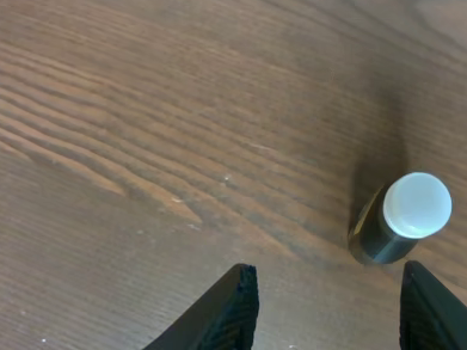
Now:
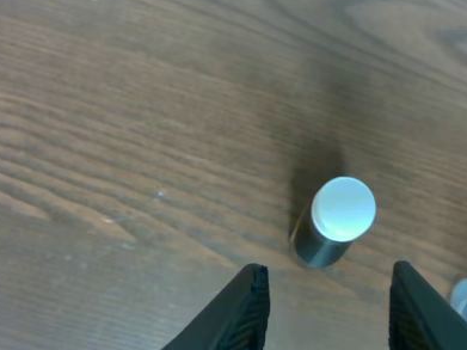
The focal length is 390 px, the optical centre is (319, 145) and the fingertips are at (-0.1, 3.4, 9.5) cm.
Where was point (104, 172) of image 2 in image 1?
[175, 154]
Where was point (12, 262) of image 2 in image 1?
[91, 231]
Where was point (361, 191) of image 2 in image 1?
[437, 188]
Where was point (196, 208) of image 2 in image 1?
[259, 195]
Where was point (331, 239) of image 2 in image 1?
[401, 235]
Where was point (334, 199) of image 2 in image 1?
[408, 194]
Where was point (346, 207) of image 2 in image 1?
[421, 203]
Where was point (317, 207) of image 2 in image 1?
[390, 201]
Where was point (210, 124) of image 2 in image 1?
[277, 114]
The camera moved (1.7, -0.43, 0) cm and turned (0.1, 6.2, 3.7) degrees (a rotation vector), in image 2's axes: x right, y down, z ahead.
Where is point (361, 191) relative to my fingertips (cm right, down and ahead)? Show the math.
Same point in image 1: (437, 188)
Lens distortion: small
With the camera's turn undone = (437, 188) rotated by (-0.1, -6.2, -3.7) degrees = (395, 181)
Disparity in x = 395 − 361 = 34 px
Pixels from centre = 395 − 319 = 76 px
Depth = (focal length × move right − pixels from centre × move ahead) / disparity = (390 × 1.7 − 76 × 0) / 34 = (663 − 0) / 34 = 663 / 34 = 19.5 cm
Right of the camera = (x − centre x) × depth / focal length = (361 − 319) × 19.5 / 390 = 2.1 cm
Down from the camera = (y − centre y) × depth / focal length = (191 − 145) × 19.5 / 390 = 2.3 cm
Offset = (right, down, depth) − fingertips = (2.1, 2.3, 19.5) − (-0.1, 3.4, 9.5) = (2.2, -1.1, 10.0) cm
Between the fingers? no
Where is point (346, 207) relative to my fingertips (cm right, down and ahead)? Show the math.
Same point in image 1: (421, 203)
Lens distortion: small
With the camera's turn undone = (421, 203) rotated by (-0.1, -6.2, -3.7) degrees = (380, 197)
Disparity in x = 380 − 346 = 34 px
Pixels from centre = 380 − 319 = 61 px
Depth = (focal length × move right − pixels from centre × move ahead) / disparity = (390 × 1.7 − 61 × 0) / 34 = (663 − 0) / 34 = 663 / 34 = 19.5 cm
Right of the camera = (x − centre x) × depth / focal length = (346 − 319) × 19.5 / 390 = 1.4 cm
Down from the camera = (y − centre y) × depth / focal length = (207 − 145) × 19.5 / 390 = 3.1 cm
Offset = (right, down, depth) − fingertips = (1.4, 3.1, 19.5) − (-0.1, 3.4, 9.5) = (1.5, -0.3, 10.0) cm
Between the fingers? no
